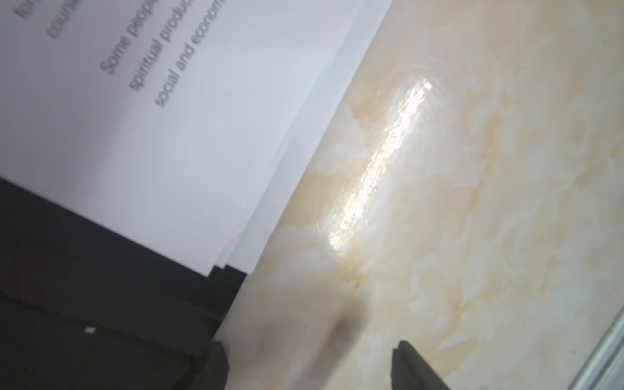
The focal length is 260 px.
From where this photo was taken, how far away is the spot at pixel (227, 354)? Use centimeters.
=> 9.2
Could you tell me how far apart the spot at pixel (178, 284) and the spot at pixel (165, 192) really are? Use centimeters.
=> 2.7
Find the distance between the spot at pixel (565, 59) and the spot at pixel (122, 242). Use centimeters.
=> 17.0
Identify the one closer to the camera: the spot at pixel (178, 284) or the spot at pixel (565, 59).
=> spot at pixel (178, 284)
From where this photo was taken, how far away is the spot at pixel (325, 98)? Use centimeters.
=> 8.3
